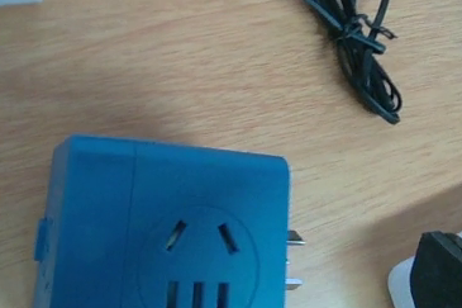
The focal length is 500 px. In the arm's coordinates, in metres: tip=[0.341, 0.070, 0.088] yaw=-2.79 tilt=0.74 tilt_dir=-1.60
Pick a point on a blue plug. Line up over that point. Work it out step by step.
Blue plug: pixel (162, 276)
Where the gripper would land: (153, 246)
Gap right in the image: about 0.003 m
Gap up in the image: about -0.007 m
Image right, in the arm's axes = (cos(yaw), sin(yaw)) = (cos(-2.79), sin(-2.79)) = (-0.939, -0.344)
Image up, in the arm's axes = (-sin(yaw), cos(yaw)) = (0.344, -0.939)
Move = gap right * image right + gap up * image up = 0.003 * (-0.939, -0.344) + (-0.007) * (0.344, -0.939) = (-0.005, 0.006) m
Target = tip + move = (0.341, 0.070) + (-0.005, 0.006) = (0.336, 0.076) m
Length of the move = sqrt((-0.005)^2 + 0.006^2) = 0.008 m
Already lined up (within 0.02 m)? 0.008 < 0.02, so yes
